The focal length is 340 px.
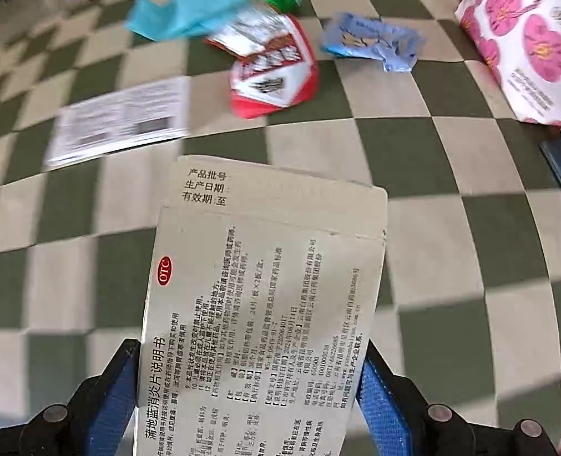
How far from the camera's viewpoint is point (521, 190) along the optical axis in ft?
0.76

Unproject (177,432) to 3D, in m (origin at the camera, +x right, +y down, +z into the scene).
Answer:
(-0.032, 0.065, 0.091)

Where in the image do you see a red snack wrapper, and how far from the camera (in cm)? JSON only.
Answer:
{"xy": [277, 78], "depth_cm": 25.2}

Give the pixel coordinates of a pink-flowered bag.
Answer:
(549, 28)

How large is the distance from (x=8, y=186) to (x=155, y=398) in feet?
1.00

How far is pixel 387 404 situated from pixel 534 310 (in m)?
0.20

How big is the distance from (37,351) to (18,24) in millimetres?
3089

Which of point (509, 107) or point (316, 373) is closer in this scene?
point (316, 373)

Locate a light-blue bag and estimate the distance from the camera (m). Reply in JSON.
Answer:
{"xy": [188, 9], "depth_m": 0.309}

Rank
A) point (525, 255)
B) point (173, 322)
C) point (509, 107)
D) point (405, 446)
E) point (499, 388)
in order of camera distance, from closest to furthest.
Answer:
point (405, 446) < point (173, 322) < point (499, 388) < point (525, 255) < point (509, 107)

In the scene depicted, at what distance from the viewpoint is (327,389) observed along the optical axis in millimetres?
98

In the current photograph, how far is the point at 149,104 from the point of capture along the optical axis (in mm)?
277

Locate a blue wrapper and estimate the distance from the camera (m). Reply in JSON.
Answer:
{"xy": [371, 39], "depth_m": 0.275}

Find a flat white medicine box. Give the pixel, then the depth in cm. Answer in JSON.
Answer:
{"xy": [266, 322], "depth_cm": 9.9}

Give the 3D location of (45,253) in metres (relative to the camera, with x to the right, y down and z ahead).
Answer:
(-0.190, 0.018, 0.230)

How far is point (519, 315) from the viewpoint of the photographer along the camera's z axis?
0.20 meters

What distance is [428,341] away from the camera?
194 millimetres

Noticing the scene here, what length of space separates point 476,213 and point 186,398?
0.753ft

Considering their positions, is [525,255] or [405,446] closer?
[405,446]

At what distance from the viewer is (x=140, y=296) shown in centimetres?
21.4

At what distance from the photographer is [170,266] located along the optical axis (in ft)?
0.33

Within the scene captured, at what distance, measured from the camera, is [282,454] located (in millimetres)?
95
